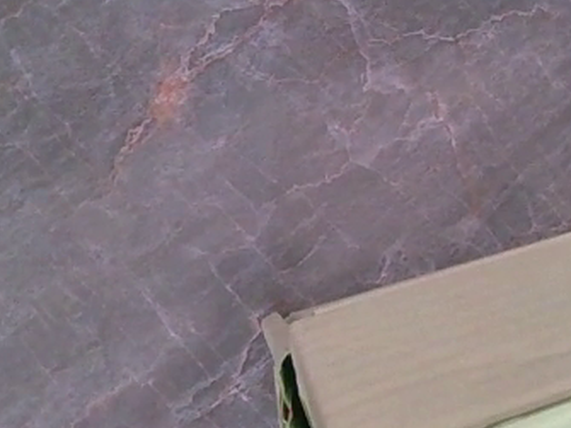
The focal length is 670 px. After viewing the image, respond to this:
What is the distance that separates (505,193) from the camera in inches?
8.45

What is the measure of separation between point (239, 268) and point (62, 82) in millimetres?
77

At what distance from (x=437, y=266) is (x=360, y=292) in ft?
0.086

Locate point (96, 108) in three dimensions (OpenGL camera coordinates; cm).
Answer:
(-5.6, 3.1, -21.1)

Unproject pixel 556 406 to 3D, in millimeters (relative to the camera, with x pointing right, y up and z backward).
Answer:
(42, -30, -98)

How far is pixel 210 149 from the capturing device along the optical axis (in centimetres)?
21.1

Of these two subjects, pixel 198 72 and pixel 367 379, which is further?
pixel 198 72

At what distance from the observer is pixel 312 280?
0.685 feet

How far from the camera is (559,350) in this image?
0.323ft

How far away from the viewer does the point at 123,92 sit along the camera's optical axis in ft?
0.695

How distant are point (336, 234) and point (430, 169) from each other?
37 millimetres

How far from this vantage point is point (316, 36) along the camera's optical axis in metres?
0.217

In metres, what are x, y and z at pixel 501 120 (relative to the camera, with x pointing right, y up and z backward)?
(0.070, 0.030, -0.217)

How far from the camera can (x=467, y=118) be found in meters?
0.216

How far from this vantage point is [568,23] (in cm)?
22.1

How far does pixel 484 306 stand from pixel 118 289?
0.131 meters

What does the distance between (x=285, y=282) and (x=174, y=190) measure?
44 mm

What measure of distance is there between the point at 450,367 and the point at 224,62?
0.143m

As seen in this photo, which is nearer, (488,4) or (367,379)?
(367,379)

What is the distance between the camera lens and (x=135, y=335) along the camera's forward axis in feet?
0.671

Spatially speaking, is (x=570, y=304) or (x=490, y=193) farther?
(x=490, y=193)
